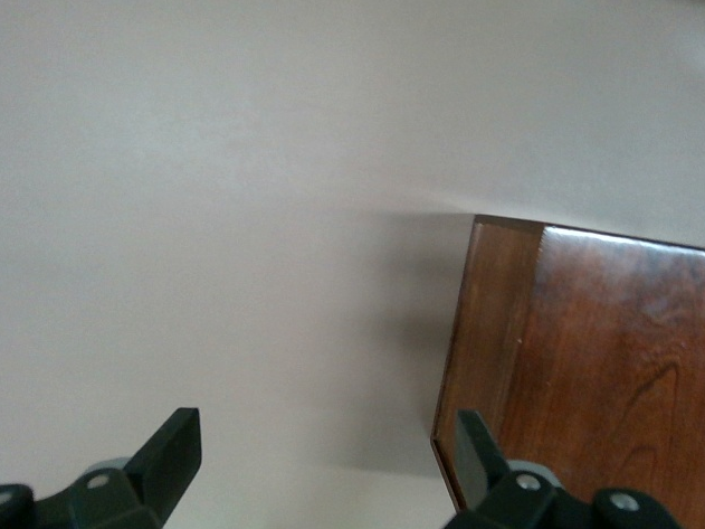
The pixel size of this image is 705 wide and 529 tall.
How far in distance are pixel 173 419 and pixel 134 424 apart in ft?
1.95

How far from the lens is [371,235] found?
1.984 feet

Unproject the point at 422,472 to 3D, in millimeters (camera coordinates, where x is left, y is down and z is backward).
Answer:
(-108, 320, -660)

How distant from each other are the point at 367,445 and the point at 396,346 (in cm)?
16.2

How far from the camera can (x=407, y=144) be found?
58.8 centimetres

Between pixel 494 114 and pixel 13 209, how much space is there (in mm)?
667

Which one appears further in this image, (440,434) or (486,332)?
(440,434)

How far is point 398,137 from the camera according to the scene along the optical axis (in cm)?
58.6

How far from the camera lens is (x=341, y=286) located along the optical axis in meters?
0.61

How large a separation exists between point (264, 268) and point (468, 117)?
34.8cm

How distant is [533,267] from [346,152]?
29.8 centimetres

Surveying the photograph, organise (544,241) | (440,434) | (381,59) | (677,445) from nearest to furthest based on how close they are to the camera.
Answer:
1. (544,241)
2. (677,445)
3. (381,59)
4. (440,434)

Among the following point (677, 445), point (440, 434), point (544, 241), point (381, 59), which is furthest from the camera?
point (440, 434)

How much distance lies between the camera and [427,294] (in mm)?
619

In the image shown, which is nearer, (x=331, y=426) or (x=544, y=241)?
(x=544, y=241)

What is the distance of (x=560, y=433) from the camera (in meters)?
0.43

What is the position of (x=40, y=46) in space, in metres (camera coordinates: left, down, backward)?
(0.402, -0.281, -0.560)

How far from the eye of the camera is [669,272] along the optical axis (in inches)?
15.97

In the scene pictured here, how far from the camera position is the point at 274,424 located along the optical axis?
0.64 m

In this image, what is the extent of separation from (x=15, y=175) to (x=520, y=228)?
0.65 metres

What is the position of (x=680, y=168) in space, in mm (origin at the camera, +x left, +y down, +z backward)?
(-461, -135, -602)

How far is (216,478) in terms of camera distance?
2.145 ft

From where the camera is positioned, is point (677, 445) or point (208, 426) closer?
point (677, 445)
